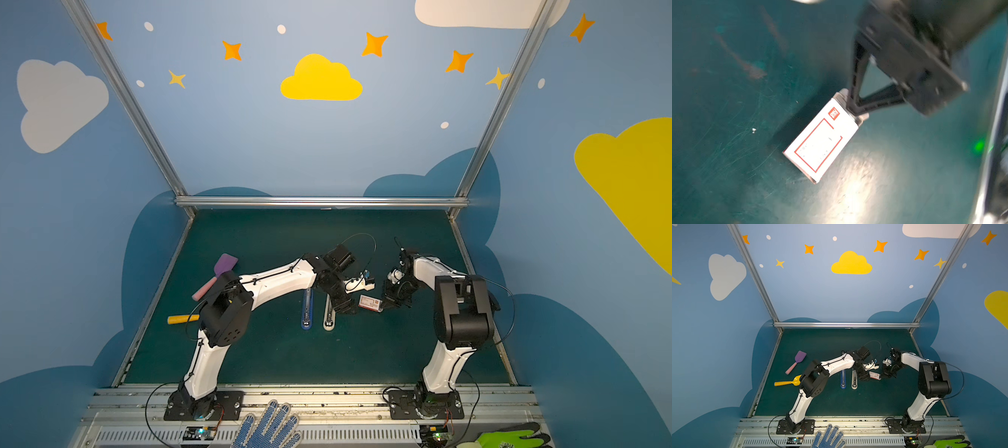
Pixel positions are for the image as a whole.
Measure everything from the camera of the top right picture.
The breadth of the staple box @ (819, 140) is about 1.5 inches.
The distance from the camera to the staple box @ (819, 140) is 6.8 inches.
The longest visible dimension of the staple box @ (819, 140) is 2.7 inches.
